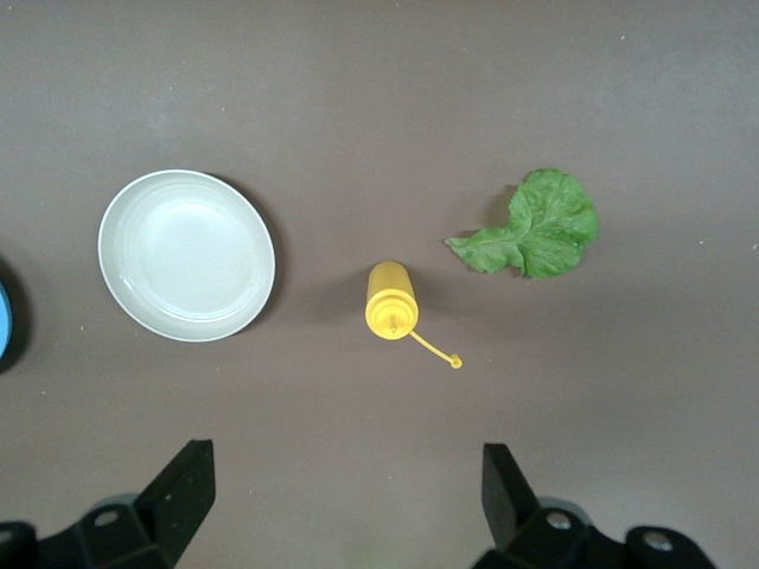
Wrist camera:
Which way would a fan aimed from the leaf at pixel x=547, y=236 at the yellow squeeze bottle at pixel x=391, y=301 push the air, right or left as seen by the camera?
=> Left
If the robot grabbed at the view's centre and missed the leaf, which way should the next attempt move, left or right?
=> Right
